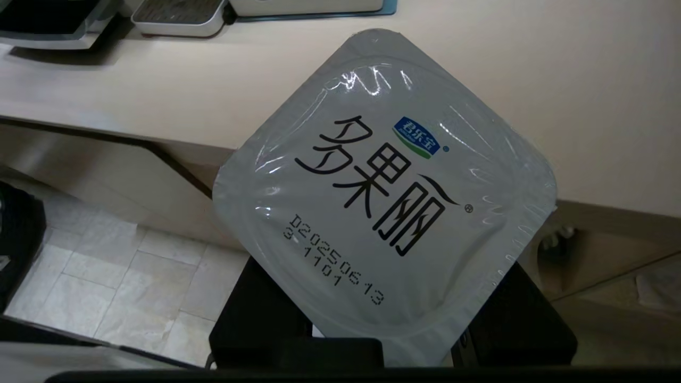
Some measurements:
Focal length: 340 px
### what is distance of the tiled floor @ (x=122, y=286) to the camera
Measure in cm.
The depth is 144.7 cm.

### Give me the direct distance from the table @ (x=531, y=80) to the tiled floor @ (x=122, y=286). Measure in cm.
It comes to 161.7 cm.

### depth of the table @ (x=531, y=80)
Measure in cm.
About 47.2 cm.

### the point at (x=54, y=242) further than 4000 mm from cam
Nope

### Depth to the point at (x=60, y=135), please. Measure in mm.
The camera is 668 mm from the point at (x=60, y=135).

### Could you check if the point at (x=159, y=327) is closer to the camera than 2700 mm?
Yep

